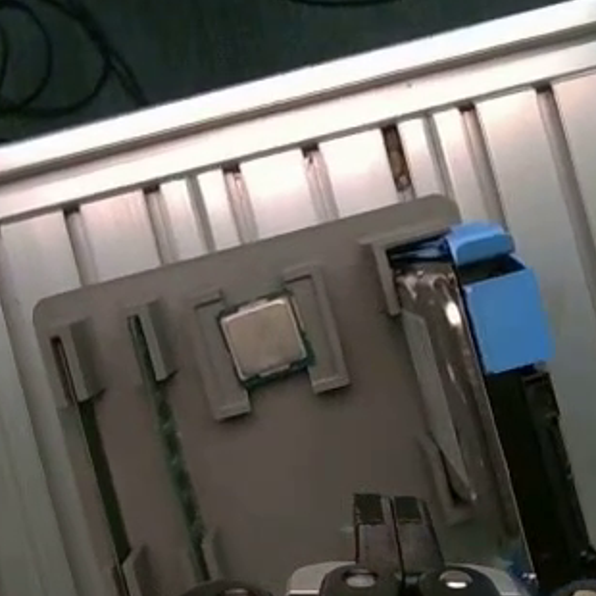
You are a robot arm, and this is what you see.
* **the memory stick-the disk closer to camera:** The disk.
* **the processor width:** 3 centimetres.
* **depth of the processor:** 35 centimetres.
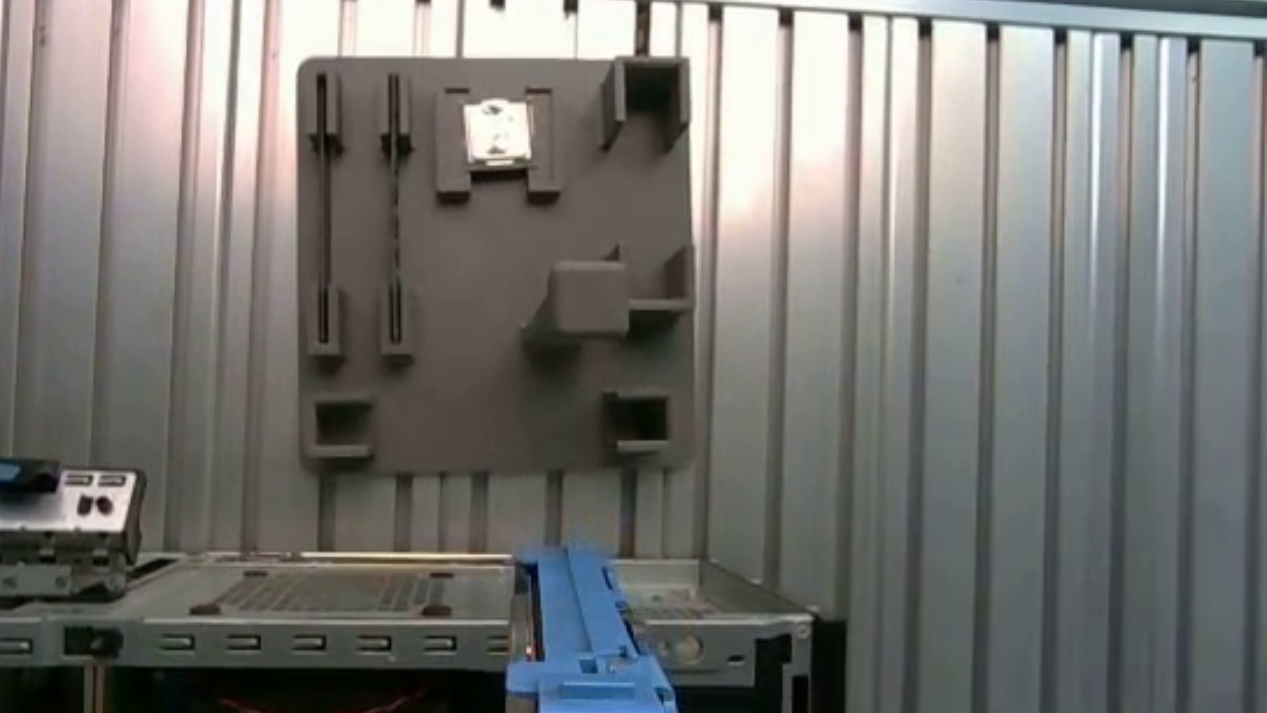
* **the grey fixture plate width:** 20 centimetres.
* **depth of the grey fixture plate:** 48 centimetres.
